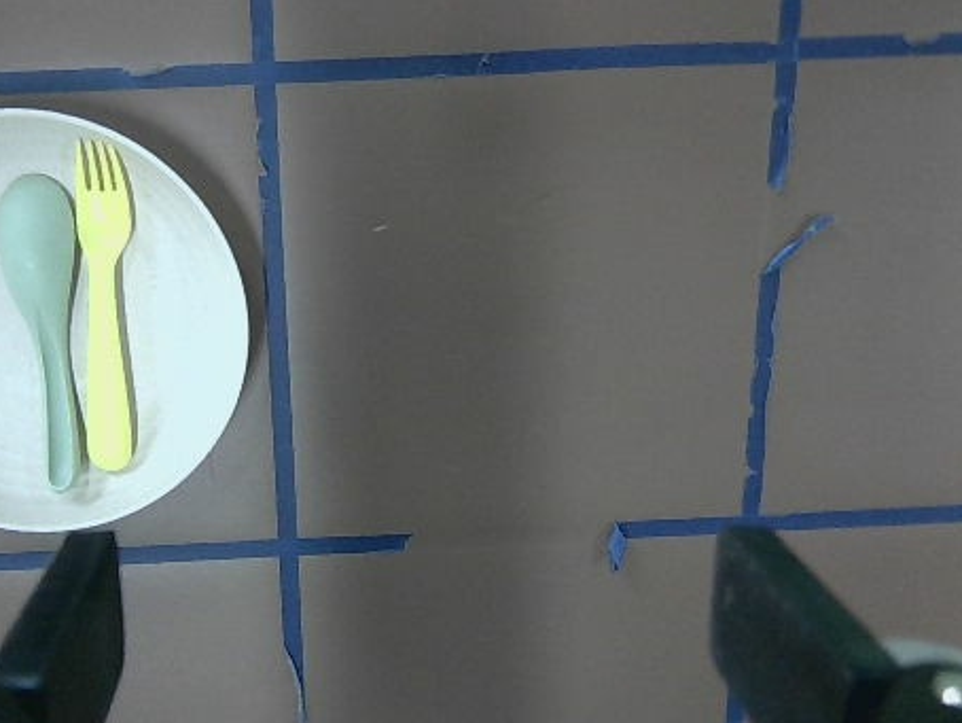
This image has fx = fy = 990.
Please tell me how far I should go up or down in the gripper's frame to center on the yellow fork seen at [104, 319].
down by 2.7 cm
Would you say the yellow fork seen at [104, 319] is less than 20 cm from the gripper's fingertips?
nope
